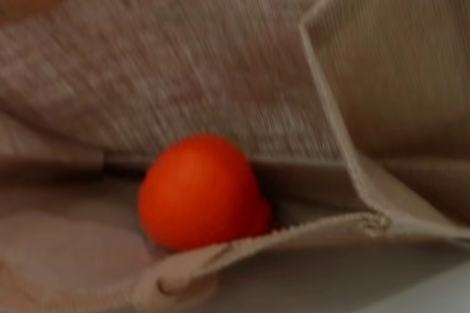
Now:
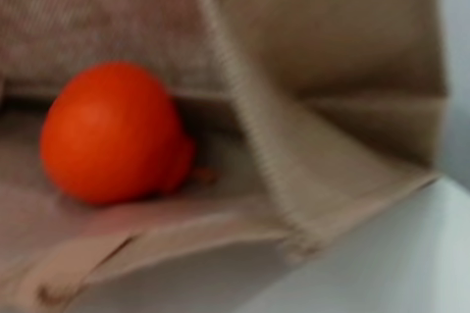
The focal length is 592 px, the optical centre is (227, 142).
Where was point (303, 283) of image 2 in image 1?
out of view
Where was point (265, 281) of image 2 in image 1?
out of view
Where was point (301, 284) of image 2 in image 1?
out of view
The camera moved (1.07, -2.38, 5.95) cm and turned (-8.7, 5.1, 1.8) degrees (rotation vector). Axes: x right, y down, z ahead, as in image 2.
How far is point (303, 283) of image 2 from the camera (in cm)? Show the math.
In image 1: out of view, so can't triangulate
Depth by eye ≈ 29.9 cm
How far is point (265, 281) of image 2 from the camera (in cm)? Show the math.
In image 1: out of view, so can't triangulate
Depth by eye ≈ 30.2 cm
